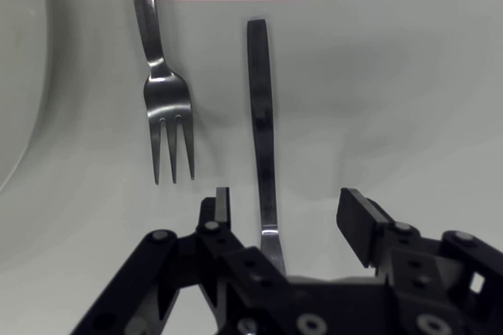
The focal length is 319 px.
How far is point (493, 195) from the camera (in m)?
0.174
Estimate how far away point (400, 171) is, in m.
0.175
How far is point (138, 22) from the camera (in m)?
0.167
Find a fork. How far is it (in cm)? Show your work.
Position in the image: (167, 94)
Edges: (144, 92), (188, 87)
Size in pixels = sqrt((188 - 144)^2 + (92 - 87)^2) = 44 px
Physical size ≈ 2.4 cm
Distance = focal length * physical size / size in pixels = 319 * 2.4 / 44 = 17.4 cm
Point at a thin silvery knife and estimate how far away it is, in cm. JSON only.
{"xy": [263, 135], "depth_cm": 17.5}
